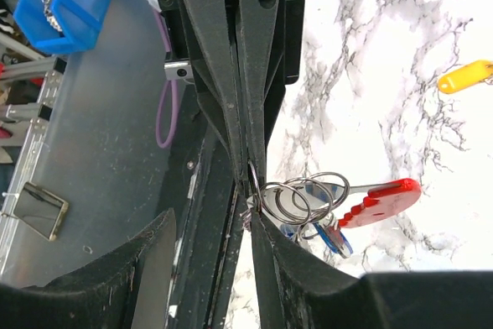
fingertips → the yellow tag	338 millimetres.
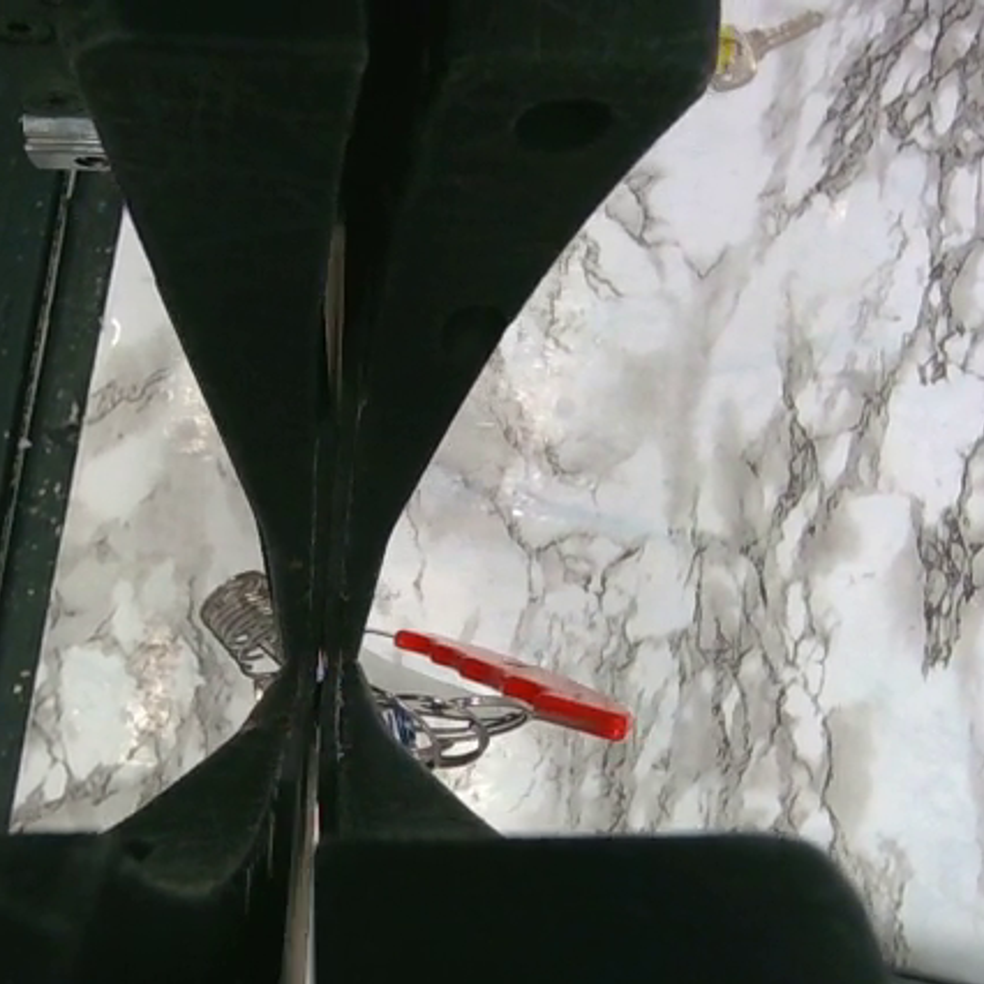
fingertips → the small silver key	370 millimetres.
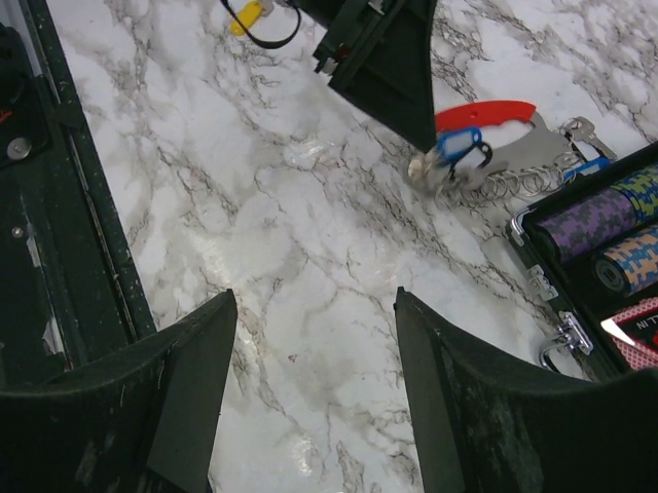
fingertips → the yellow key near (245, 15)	442 millimetres.
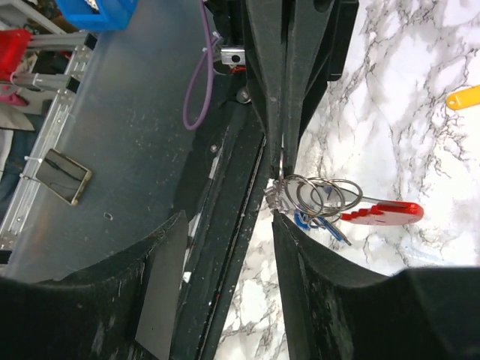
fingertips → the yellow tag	358 millimetres.
